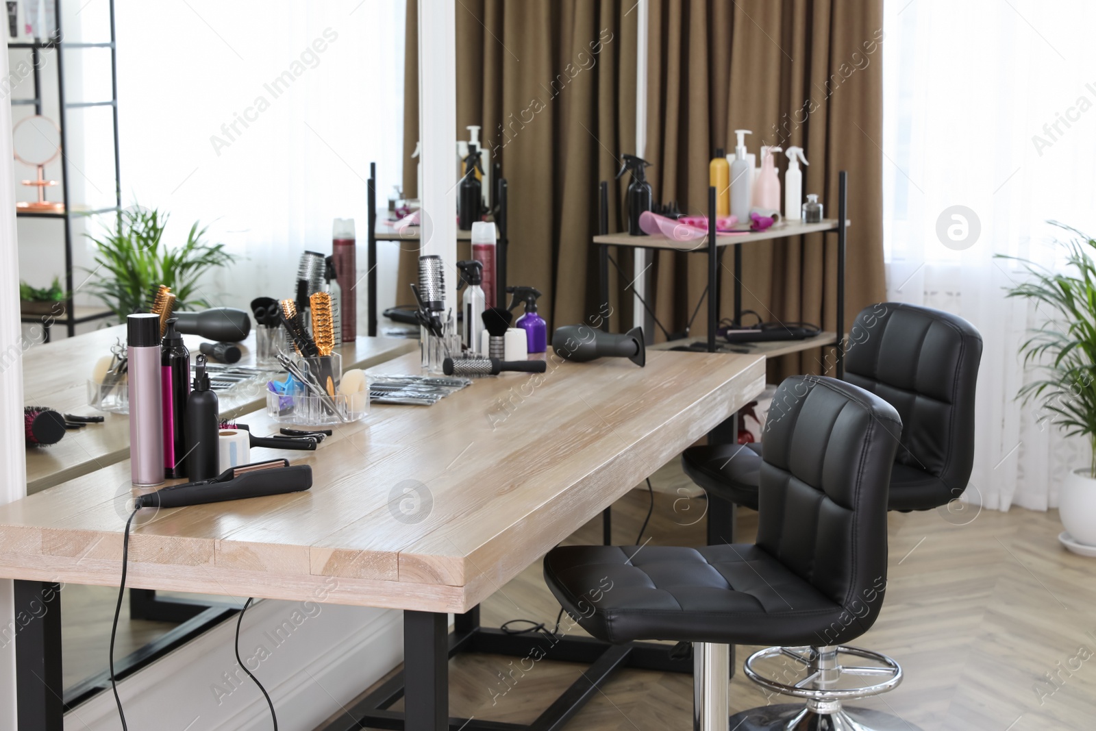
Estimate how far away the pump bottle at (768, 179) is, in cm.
360.5
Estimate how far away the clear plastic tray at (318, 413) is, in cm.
195.6
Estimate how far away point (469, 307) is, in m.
2.537
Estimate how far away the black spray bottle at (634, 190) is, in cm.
351.6
